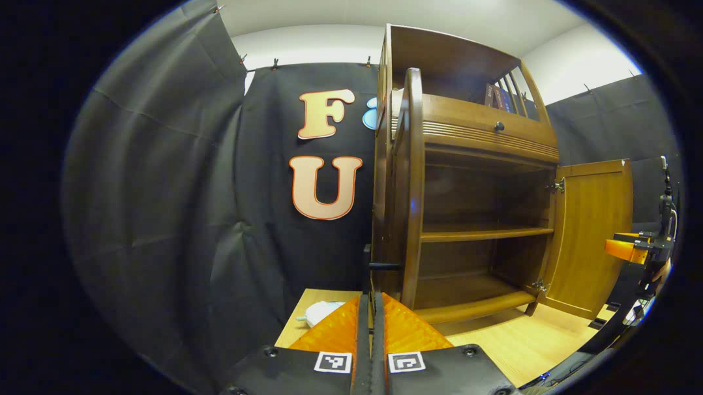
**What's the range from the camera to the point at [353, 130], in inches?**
36.4 in

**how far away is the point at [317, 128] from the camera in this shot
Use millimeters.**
927 mm

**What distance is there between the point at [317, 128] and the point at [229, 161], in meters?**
0.439 m

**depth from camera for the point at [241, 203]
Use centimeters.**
84.2 cm

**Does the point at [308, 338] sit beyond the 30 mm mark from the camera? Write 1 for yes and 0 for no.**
1

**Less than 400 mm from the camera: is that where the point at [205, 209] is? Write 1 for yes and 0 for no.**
0

